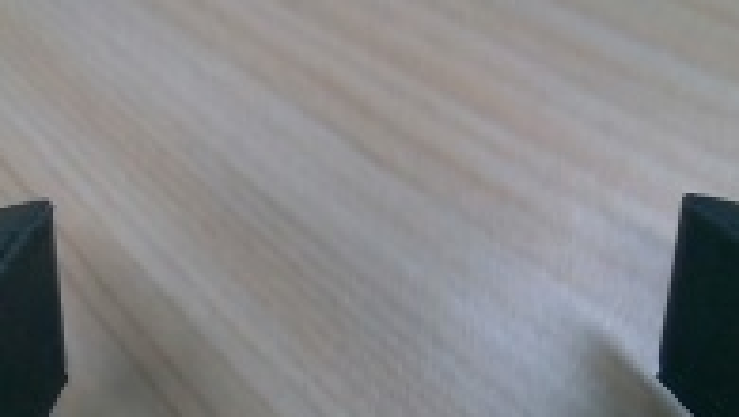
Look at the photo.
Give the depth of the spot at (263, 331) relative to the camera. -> 11.1cm
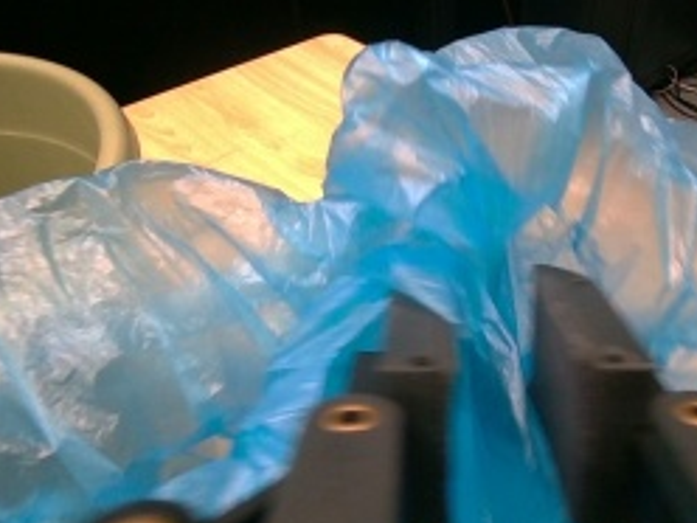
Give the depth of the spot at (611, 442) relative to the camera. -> 7.1cm
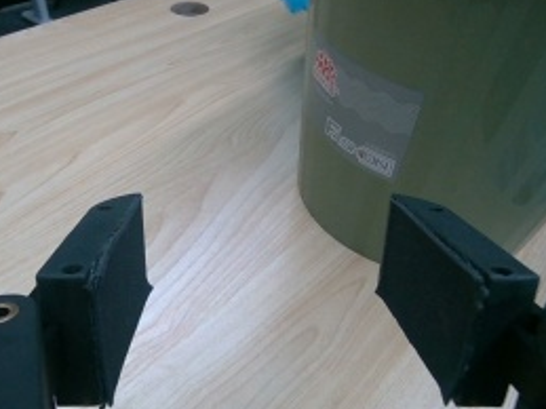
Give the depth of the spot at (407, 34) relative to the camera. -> 19.9cm
